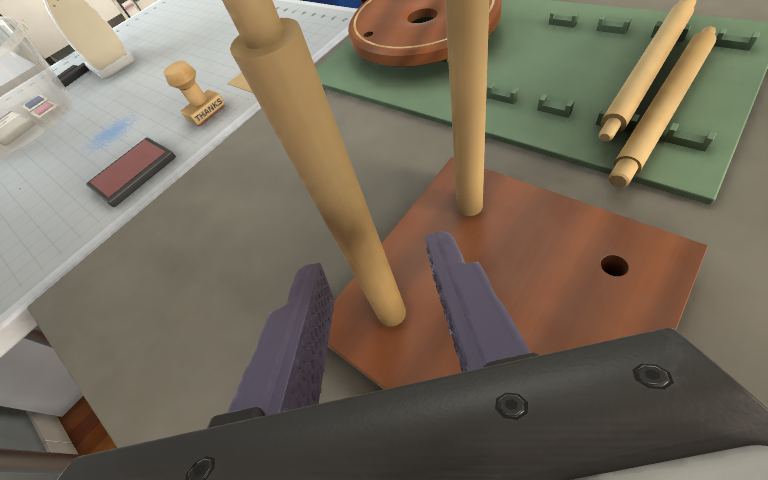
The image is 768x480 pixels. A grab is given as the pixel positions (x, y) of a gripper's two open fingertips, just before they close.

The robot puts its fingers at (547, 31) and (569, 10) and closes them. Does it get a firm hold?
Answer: Yes

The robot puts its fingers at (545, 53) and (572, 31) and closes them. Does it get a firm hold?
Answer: No

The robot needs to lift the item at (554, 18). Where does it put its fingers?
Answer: [[555, 33], [572, 11]]

